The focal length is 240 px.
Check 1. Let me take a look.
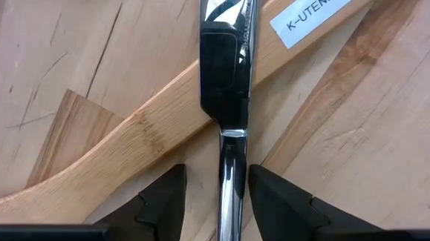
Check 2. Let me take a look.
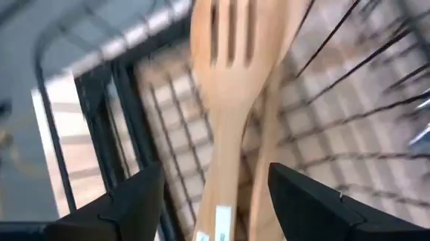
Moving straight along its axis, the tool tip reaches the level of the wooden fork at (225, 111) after 66 millimetres.
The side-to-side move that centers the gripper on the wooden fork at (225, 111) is 12 millimetres right.
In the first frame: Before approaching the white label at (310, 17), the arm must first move 31 millimetres right and 66 millimetres up.
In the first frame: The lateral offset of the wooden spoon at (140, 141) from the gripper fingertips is 32 millimetres left.
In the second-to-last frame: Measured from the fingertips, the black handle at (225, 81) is 45 millimetres away.
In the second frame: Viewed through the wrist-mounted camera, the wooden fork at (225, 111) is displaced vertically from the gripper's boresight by 14 millimetres up.
